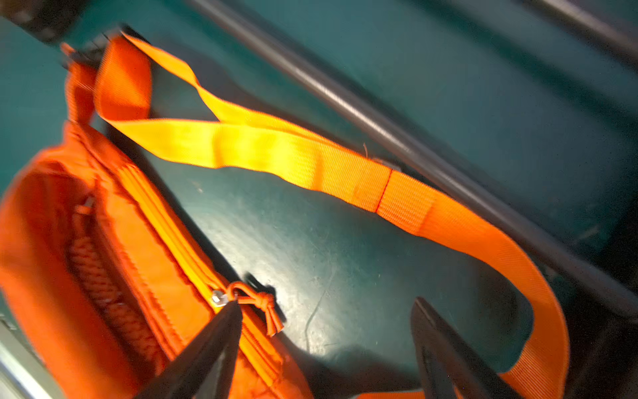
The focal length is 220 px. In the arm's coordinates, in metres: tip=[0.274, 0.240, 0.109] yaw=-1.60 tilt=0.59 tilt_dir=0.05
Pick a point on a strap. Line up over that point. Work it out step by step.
Strap: pixel (251, 140)
Where the gripper would land: (330, 272)
Gap right in the image ≈ -0.062 m
Gap up in the image ≈ 0.098 m
Image right, in the arm's axes = (cos(yaw), sin(yaw)) = (cos(-1.60), sin(-1.60)) = (-0.029, -1.000)
Image up, in the arm's axes = (-sin(yaw), cos(yaw)) = (1.000, -0.029)
Move = gap right · image right + gap up · image up = -0.062 · (-0.029, -1.000) + 0.098 · (1.000, -0.029) = (0.100, 0.059) m
New position = tip + move = (0.274, 0.240) + (0.100, 0.059) = (0.374, 0.299) m
Length of the move = √(0.100² + 0.059²) = 0.116 m
Already lined up (within 0.02 m)? 0.116 ≥ 0.02, so no
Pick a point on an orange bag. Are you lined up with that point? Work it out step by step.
Orange bag: pixel (109, 279)
Where the gripper would land: (330, 272)
Gap right in the image ≈ -0.175 m
Gap up in the image ≈ -0.004 m
Image right, in the arm's axes = (cos(yaw), sin(yaw)) = (cos(-1.60), sin(-1.60)) = (-0.029, -1.000)
Image up, in the arm's axes = (-sin(yaw), cos(yaw)) = (1.000, -0.029)
Move = gap right · image right + gap up · image up = -0.175 · (-0.029, -1.000) + (-0.004) · (1.000, -0.029) = (0.001, 0.175) m
New position = tip + move = (0.274, 0.240) + (0.001, 0.175) = (0.275, 0.415) m
Length of the move = √(0.001² + 0.175²) = 0.175 m
Lined up (within 0.02 m)? 0.175 ≥ 0.02, so no
